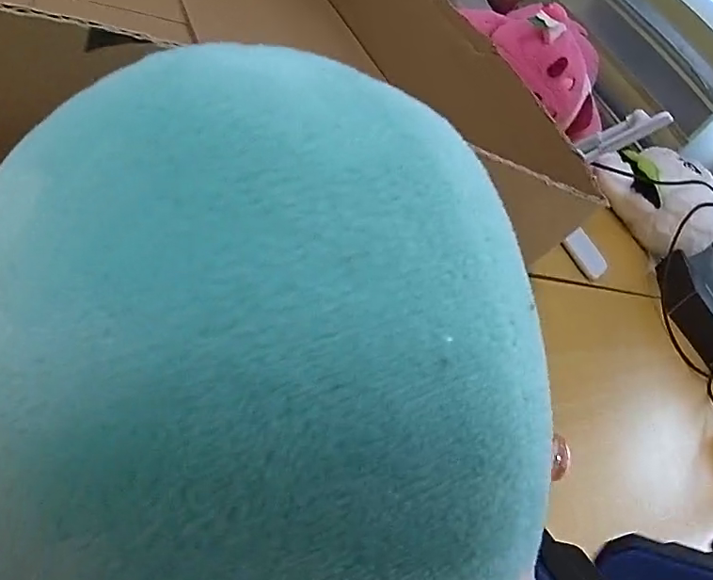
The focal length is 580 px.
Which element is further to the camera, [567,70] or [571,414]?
[567,70]

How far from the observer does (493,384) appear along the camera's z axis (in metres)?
0.063

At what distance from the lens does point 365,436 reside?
0.183ft

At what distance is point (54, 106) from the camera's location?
11.2 centimetres

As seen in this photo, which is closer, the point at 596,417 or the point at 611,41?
the point at 596,417

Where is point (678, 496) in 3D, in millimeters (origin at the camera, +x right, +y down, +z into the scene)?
(240, 139, 351)

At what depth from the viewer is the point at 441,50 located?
1.225ft

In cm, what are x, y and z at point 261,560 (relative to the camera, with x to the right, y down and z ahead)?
(-0.9, 2.7, 5.3)

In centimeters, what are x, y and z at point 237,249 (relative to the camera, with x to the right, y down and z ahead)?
(-1.1, -0.4, 5.5)

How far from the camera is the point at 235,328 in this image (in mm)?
54

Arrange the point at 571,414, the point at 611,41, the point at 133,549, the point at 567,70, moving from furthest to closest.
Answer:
the point at 611,41, the point at 567,70, the point at 571,414, the point at 133,549

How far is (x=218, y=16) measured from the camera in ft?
1.037

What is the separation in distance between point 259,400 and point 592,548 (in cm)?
25.7

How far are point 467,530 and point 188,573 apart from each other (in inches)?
1.21

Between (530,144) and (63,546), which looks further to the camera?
(530,144)

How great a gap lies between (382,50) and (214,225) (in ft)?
1.314

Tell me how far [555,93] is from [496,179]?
411 millimetres

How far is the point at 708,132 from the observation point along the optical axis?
28.27 inches

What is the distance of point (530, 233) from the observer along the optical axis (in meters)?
0.274

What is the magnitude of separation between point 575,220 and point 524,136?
0.069m

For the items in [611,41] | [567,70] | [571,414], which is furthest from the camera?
[611,41]

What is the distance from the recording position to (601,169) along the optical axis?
0.634 m

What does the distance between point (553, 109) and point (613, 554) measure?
0.522m
